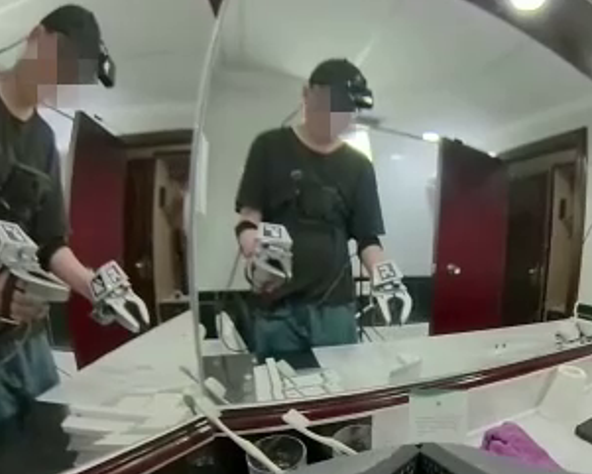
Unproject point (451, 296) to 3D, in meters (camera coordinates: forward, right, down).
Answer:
(1.676, 0.966, 0.362)

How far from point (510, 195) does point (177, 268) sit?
2.674 meters

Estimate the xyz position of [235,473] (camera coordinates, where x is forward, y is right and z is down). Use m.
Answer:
(0.372, -0.115, 0.330)

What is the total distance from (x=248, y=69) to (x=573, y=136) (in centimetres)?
191.9

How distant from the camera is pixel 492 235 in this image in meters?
1.747

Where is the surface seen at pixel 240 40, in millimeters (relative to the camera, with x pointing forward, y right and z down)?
(1459, -325, -964)

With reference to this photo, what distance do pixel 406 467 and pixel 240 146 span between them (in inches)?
70.79

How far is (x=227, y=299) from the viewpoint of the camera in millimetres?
1751

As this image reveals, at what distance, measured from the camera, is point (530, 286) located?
5.049ft

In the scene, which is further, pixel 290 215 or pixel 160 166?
pixel 160 166

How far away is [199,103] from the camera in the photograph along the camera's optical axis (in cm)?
39.0

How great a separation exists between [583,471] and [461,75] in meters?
1.797

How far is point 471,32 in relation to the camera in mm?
1076

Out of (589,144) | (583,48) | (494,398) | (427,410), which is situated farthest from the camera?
(589,144)

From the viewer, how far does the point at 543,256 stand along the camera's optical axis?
56.27 inches

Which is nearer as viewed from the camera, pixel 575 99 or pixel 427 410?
pixel 427 410

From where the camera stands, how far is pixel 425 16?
1.080 meters

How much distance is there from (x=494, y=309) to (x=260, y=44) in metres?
2.198

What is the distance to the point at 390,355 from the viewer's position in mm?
872

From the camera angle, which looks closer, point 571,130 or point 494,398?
point 494,398

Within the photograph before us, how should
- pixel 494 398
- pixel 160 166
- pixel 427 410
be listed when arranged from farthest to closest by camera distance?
pixel 160 166 > pixel 494 398 > pixel 427 410

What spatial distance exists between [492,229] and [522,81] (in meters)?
0.984

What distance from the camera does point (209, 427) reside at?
1.198 feet
